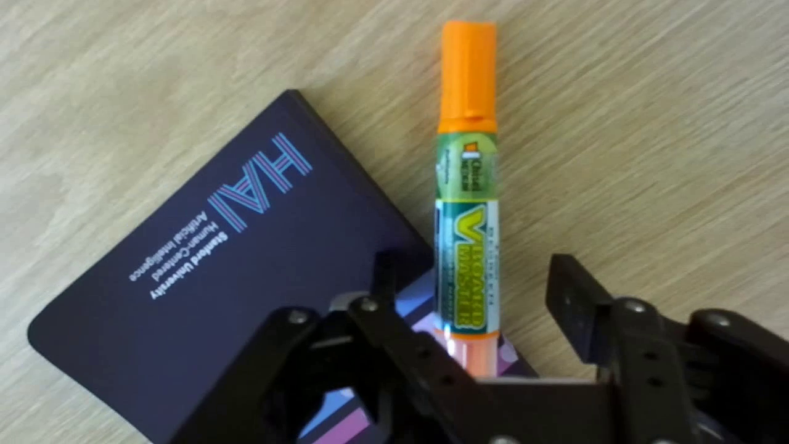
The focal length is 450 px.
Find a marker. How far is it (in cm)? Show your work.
Location: (466, 202)
Edge pixels: (436, 199), (497, 199)
Size in the image = 497 - 436 = 61 px
True size ≈ 1.9 cm
Depth = focal length * true size / size in the image = 450 * 1.9 / 61 = 14.0 cm
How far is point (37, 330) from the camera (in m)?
0.175
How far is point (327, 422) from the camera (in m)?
0.172
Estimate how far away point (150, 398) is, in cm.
18.0
